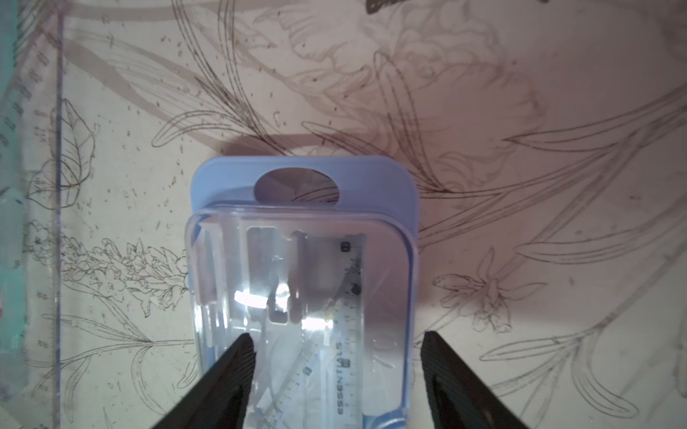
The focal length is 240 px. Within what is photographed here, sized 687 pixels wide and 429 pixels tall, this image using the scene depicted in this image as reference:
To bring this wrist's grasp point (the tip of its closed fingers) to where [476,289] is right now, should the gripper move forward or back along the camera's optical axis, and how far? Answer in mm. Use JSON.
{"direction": "forward", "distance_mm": 17}

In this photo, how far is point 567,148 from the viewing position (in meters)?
0.097

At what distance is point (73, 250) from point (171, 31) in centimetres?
13.7

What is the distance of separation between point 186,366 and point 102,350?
0.207ft

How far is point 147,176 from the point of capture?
13.0 cm

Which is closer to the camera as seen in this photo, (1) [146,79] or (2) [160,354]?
(1) [146,79]

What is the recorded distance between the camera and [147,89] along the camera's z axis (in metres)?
0.122

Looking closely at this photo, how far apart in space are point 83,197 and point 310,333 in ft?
0.493

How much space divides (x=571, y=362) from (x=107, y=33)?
0.881 feet

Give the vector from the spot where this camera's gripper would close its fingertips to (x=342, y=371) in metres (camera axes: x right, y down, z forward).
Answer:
(0.002, 0.020, 0.017)

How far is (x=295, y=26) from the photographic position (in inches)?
4.15

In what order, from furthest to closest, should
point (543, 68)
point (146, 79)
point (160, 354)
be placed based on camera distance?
point (160, 354) → point (146, 79) → point (543, 68)

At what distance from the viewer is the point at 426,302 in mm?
118

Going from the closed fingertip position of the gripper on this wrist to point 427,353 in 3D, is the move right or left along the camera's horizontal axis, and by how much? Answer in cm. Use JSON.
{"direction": "right", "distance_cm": 3.4}

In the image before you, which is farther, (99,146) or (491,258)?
(99,146)

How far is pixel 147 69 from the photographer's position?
12.0 cm

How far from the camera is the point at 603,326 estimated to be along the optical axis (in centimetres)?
10.6

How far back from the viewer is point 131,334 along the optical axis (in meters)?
0.153

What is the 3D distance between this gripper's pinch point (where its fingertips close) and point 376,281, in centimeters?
2.8

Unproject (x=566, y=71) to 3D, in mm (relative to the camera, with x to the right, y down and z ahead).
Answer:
(88, -49, 92)

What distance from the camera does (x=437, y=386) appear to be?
8.4 cm

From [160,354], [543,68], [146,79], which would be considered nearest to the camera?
[543,68]

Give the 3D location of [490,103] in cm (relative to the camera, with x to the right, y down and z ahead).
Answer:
(6.2, -4.0, 9.8)

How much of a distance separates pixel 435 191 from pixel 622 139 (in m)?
0.070

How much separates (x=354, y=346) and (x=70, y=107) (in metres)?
0.190

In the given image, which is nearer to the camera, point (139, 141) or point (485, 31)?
point (485, 31)

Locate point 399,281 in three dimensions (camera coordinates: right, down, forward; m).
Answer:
(0.025, 0.027, 0.098)
